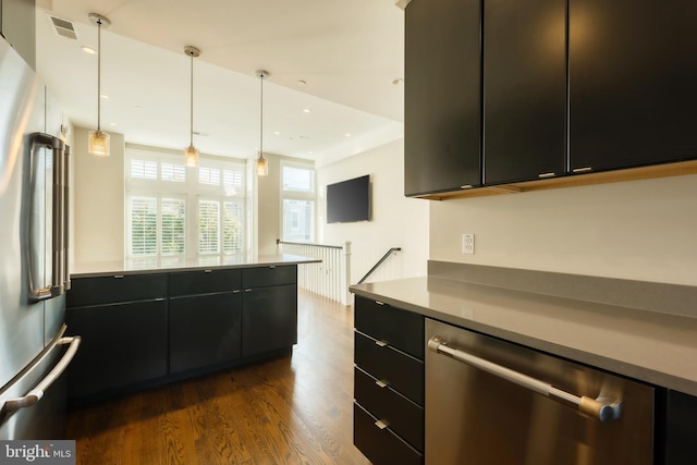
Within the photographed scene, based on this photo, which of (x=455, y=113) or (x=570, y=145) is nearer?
(x=570, y=145)

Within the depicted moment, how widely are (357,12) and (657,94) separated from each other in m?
1.63

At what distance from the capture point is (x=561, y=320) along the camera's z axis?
42.0 inches

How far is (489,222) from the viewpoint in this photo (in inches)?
68.2

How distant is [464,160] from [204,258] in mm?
2632

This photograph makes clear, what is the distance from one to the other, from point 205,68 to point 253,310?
2599mm

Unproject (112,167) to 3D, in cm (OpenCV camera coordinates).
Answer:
(-443, -123, 573)

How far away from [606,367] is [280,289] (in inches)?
101

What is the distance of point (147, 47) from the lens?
2898mm

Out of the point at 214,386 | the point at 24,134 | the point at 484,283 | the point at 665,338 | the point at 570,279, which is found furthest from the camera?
the point at 214,386

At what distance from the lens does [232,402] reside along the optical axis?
2250 millimetres

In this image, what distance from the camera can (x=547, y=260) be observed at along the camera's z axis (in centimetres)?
149

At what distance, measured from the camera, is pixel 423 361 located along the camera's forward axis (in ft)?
4.17

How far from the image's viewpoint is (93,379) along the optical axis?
84.1 inches

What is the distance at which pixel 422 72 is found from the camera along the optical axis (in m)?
1.71

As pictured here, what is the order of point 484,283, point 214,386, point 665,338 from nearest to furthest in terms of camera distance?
point 665,338 → point 484,283 → point 214,386

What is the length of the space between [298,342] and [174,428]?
1555mm

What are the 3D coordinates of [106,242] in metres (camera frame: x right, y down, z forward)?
(-4.53, 0.18, 5.70)

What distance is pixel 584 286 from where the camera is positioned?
4.37 feet

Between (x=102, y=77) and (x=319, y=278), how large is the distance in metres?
4.14

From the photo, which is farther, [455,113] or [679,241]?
[455,113]

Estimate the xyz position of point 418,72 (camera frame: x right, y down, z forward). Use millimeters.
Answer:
(397, -906, 1726)

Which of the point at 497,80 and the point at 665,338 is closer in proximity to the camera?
the point at 665,338
